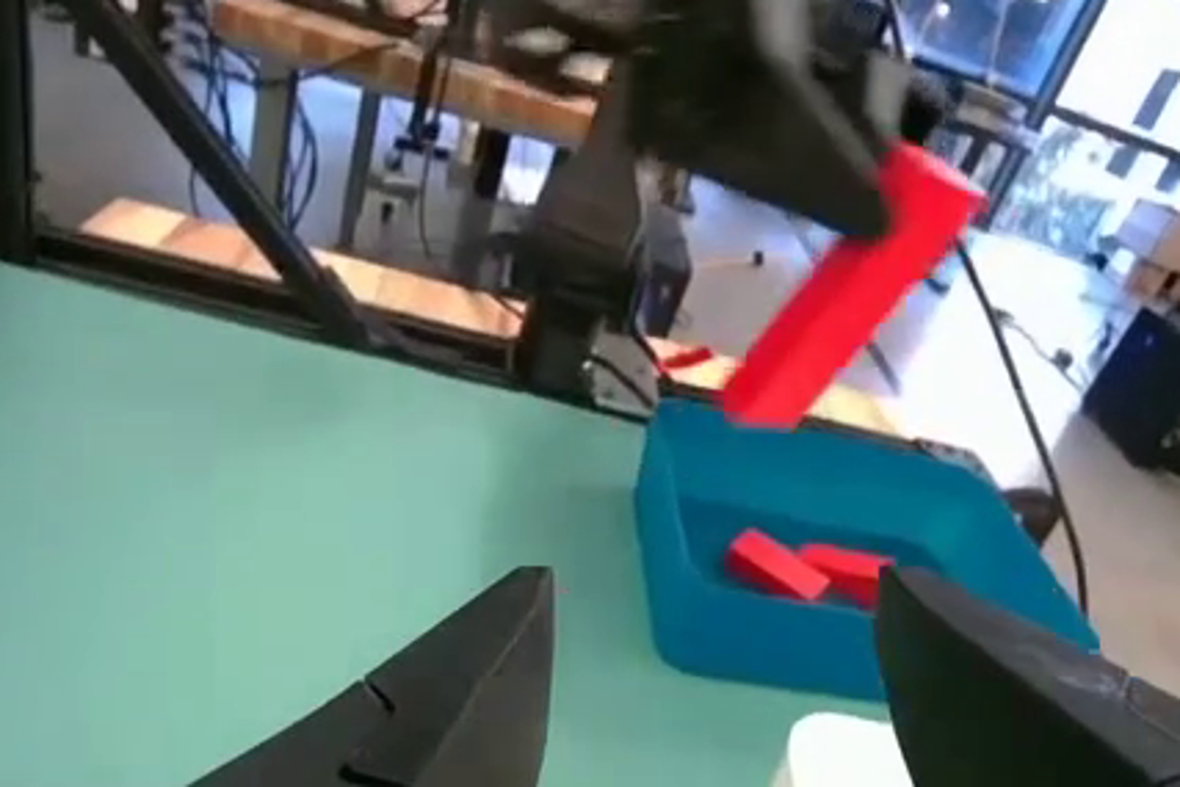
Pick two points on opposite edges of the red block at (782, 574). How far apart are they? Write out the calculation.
Physical span: about 6.3 cm
Endpoints: (732, 544), (820, 597)
Span in pixels = sqrt((820 - 732)^2 + (597 - 544)^2) = 103 px
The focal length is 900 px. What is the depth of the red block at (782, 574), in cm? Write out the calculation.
Depth = focal length * physical span / span in pixels = 900 * 6.3 / 103 = 55.0 cm
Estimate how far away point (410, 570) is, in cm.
47.4
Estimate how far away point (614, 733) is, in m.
0.427
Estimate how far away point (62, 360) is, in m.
0.526
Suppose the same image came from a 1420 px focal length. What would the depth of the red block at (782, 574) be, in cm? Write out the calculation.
Depth = focal length * physical span / span in pixels = 1420 * 6.3 / 103 = 86.9 cm
